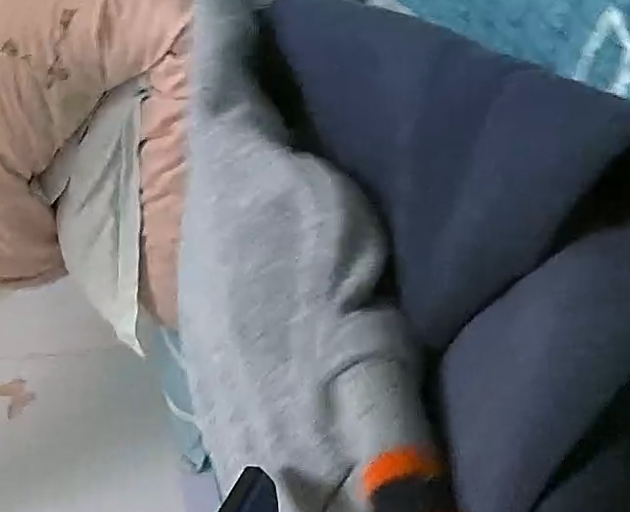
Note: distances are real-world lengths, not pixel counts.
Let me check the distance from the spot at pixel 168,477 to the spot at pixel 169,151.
57.7 cm

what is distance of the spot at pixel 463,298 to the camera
11.0 cm

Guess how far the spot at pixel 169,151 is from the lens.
59.6 cm

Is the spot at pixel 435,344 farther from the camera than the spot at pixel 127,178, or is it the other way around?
the spot at pixel 127,178

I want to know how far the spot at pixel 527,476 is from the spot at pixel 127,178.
62.0 cm

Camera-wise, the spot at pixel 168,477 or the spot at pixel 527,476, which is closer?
the spot at pixel 527,476

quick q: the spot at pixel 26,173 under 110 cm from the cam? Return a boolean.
true

